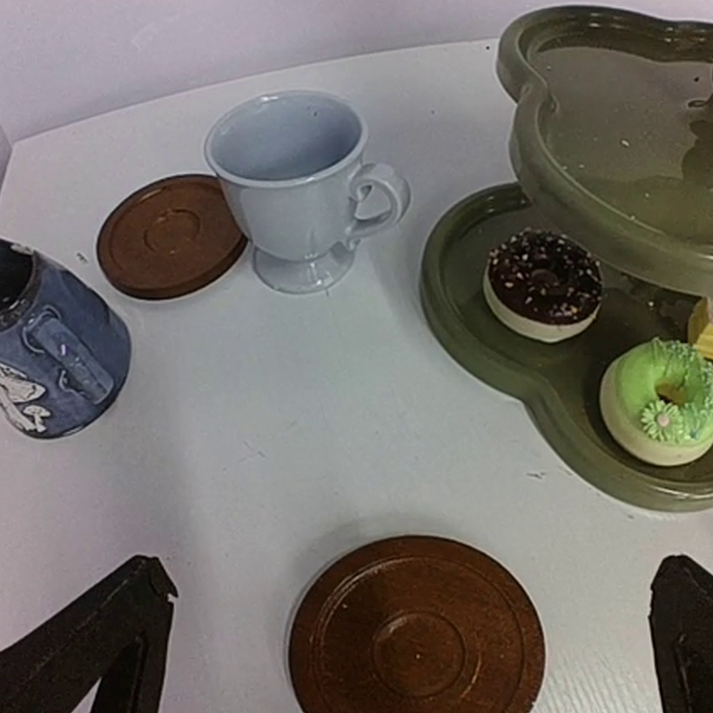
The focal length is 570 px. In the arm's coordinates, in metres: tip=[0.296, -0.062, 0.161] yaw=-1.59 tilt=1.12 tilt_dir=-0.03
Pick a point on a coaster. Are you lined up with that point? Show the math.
Coaster: at (417, 623)
Spot straight below the gripper: (399, 653)
Gap right in the picture ≈ 0.008 m
Gap up in the picture ≈ 0.014 m
Picture right, in the arm's axes = (cos(yaw), sin(yaw)) = (cos(-1.59), sin(-1.59)) = (-0.019, -1.000)
Picture up, in the arm's axes = (-sin(yaw), cos(yaw)) = (1.000, -0.019)
Move = gap right · picture right + gap up · picture up = 0.008 · (-0.019, -1.000) + 0.014 · (1.000, -0.019) = (0.014, -0.008) m
New position = tip + move = (0.296, -0.062) + (0.014, -0.008) = (0.310, -0.070) m
Length of the move = √(0.014² + (-0.008)²) = 0.016 m
Lined up (within 0.02 m)? 0.016 < 0.02, so yes
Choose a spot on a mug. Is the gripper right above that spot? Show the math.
Mug: at (287, 149)
Spot straight below the gripper: (399, 653)
Gap right in the picture ≈ -0.072 m
Gap up in the picture ≈ 0.258 m
Picture right, in the arm's axes = (cos(yaw), sin(yaw)) = (cos(-1.59), sin(-1.59)) = (-0.019, -1.000)
Picture up, in the arm's axes = (-sin(yaw), cos(yaw)) = (1.000, -0.019)
Move = gap right · picture right + gap up · picture up = -0.072 · (-0.019, -1.000) + 0.258 · (1.000, -0.019) = (0.259, 0.067) m
New position = tip + move = (0.296, -0.062) + (0.259, 0.067) = (0.555, 0.005) m
Length of the move = √(0.259² + 0.067²) = 0.268 m
Lined up (within 0.02 m)? 0.268 ≥ 0.02, so no
